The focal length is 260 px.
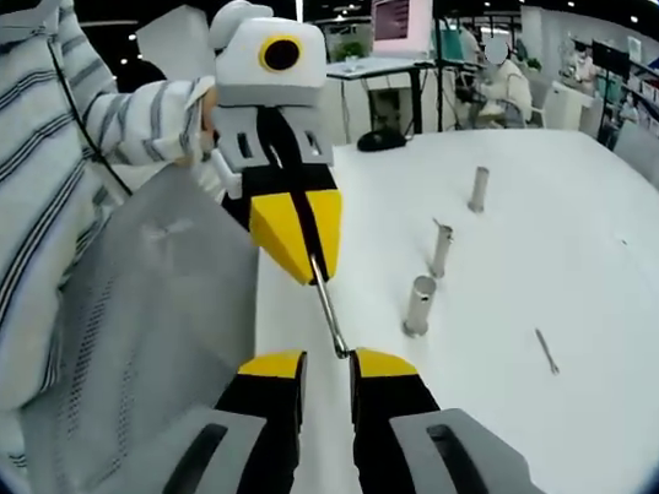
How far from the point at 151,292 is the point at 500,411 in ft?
1.063

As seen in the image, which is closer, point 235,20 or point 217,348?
point 235,20

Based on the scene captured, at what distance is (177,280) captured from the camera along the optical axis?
0.741 feet

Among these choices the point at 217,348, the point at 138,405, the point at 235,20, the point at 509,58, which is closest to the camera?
the point at 235,20

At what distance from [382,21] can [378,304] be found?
0.893m

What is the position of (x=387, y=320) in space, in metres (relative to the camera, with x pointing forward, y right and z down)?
(0.241, 0.056, 0.071)

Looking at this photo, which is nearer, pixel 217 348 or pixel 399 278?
pixel 217 348

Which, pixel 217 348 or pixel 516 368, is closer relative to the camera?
pixel 516 368

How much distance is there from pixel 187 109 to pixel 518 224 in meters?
0.451

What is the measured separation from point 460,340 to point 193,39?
4.940m

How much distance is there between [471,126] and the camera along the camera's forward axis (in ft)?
5.624

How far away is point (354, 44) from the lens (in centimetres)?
235.5

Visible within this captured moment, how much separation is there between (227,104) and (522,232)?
1.231 ft

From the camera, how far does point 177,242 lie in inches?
9.44

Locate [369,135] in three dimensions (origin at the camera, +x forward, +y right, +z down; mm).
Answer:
(518, 89, -238)

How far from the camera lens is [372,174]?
1.468 feet

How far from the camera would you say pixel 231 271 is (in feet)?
0.973

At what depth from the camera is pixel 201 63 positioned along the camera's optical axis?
3.171 meters

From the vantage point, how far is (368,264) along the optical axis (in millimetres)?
298

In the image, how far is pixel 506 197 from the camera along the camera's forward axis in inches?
13.73

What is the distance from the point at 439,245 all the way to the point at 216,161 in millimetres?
208

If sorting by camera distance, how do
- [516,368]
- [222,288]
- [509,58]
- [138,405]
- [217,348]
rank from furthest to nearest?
[509,58]
[222,288]
[217,348]
[516,368]
[138,405]

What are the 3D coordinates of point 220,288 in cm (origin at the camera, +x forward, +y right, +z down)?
(27.0, -12.1, 4.7)
